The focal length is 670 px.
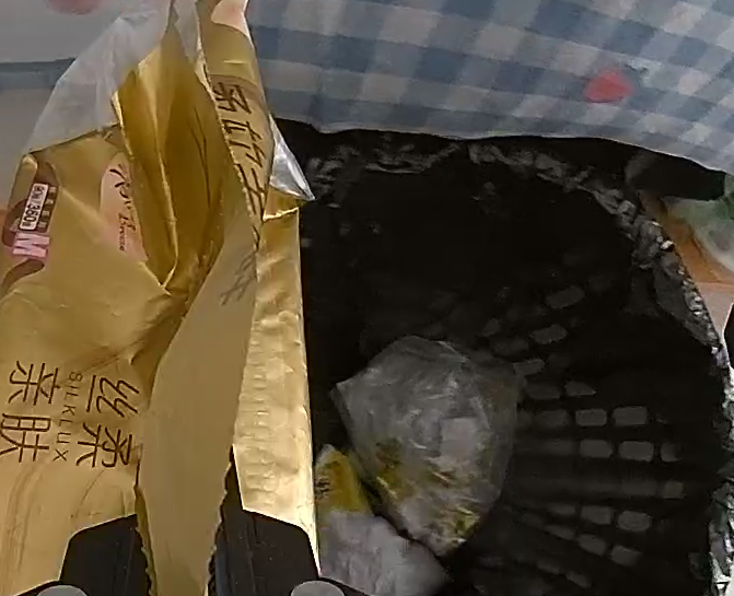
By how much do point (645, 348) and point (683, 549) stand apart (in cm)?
10.2

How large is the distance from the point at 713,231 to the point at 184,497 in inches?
17.66

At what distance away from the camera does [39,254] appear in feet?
0.326

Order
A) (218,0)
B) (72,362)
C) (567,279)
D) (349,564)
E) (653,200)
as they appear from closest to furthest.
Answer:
(72,362), (218,0), (567,279), (349,564), (653,200)

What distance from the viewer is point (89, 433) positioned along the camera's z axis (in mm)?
94

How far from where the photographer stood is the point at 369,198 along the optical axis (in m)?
0.293

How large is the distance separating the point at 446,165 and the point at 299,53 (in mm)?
110

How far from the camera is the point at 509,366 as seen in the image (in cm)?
42.1

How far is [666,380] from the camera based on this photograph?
0.321m

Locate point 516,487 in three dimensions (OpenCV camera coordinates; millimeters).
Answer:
(99, 116, 409)

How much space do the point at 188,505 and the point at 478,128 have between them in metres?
0.200

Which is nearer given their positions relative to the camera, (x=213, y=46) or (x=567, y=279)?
(x=213, y=46)

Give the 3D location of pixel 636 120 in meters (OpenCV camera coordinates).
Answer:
(0.112, -0.069, 0.252)

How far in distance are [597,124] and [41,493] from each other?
236mm

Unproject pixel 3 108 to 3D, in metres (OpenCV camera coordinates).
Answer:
(-0.147, -0.082, 0.243)

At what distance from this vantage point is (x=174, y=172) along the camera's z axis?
0.105 m

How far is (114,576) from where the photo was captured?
3.04 inches

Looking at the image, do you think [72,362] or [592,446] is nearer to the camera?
[72,362]

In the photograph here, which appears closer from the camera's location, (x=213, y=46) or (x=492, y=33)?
(x=213, y=46)

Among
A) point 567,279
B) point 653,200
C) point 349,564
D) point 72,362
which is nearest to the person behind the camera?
point 72,362

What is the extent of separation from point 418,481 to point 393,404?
51mm

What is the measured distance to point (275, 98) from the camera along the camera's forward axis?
0.216 metres

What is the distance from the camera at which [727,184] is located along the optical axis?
42.1 cm
